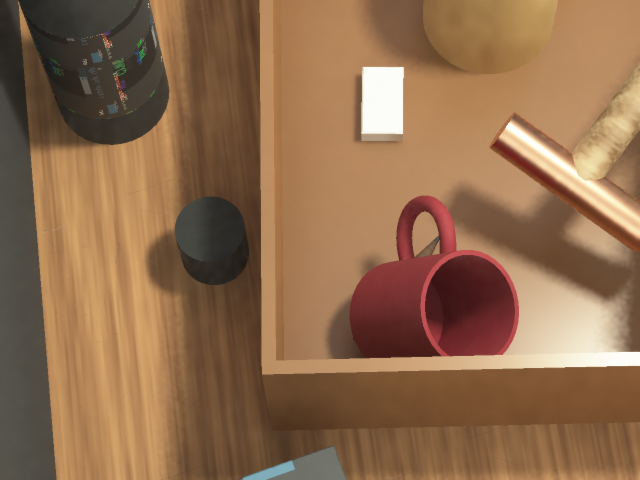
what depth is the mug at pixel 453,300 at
About 1086 mm.
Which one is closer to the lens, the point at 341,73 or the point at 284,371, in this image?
The point at 284,371.
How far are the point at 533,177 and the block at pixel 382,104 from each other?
About 141 mm.
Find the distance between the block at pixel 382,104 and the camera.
About 1147 mm.
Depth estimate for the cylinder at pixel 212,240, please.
About 1086 mm.
